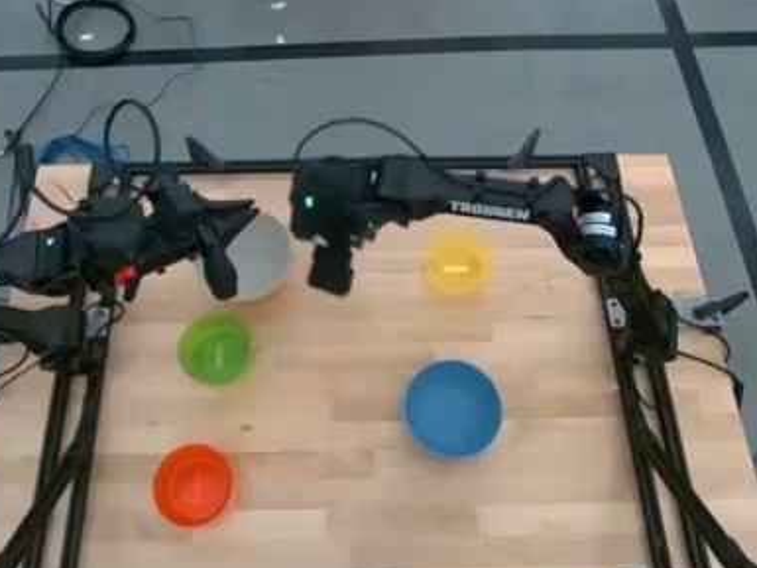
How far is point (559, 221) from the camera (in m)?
0.703
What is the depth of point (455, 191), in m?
0.726
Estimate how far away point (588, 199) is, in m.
0.758
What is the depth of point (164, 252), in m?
0.738
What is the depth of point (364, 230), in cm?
81.5
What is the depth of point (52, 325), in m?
0.889
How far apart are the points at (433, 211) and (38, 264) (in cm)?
45.2
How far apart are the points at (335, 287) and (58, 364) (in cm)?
43.2
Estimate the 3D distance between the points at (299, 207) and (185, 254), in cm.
17.3
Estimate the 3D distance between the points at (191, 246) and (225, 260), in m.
0.054
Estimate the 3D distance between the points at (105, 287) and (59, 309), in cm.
22.5
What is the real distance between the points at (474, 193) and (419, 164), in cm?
7.4
